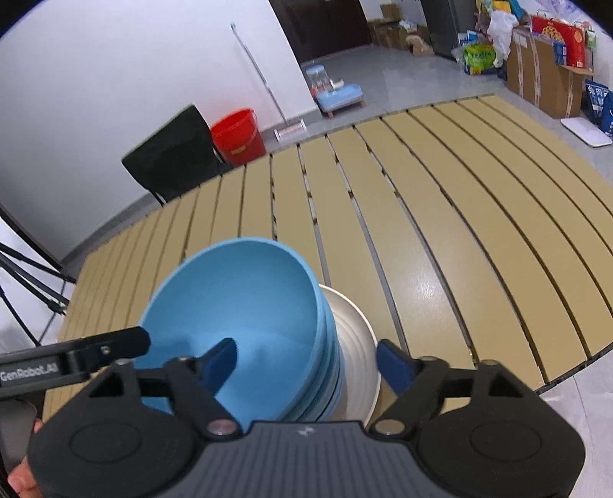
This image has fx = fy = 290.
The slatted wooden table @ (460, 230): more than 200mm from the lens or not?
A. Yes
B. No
A
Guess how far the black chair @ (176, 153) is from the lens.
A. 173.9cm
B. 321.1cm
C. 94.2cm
C
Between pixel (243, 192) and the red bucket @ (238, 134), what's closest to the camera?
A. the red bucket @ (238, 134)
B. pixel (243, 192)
B
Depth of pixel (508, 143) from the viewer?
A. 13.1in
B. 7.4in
A
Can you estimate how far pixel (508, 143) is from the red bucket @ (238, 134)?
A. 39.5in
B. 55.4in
B
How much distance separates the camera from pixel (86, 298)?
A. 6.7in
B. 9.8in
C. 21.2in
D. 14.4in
C
